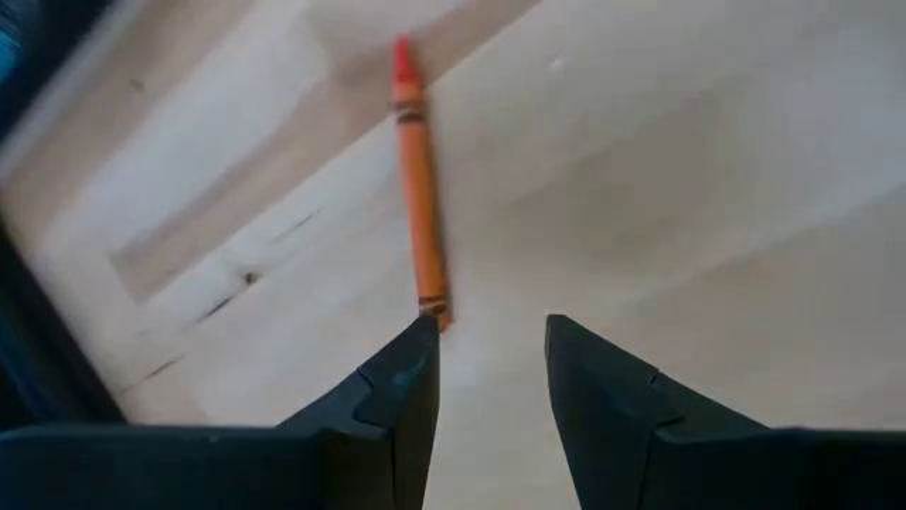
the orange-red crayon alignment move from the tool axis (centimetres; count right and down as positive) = -2.1, -2.9
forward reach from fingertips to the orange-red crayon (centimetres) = 4.4
